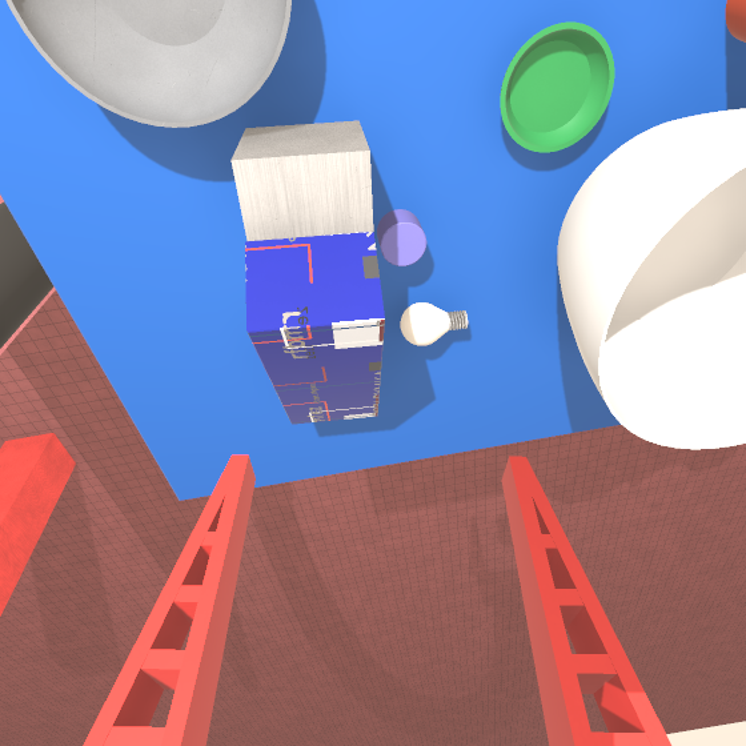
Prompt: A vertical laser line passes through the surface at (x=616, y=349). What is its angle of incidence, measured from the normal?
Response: 75°

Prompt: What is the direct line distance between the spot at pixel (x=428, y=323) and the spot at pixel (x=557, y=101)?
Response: 13.2 cm

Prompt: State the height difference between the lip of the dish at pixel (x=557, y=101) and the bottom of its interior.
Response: 0.9 cm

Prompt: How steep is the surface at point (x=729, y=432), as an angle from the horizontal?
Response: 87°

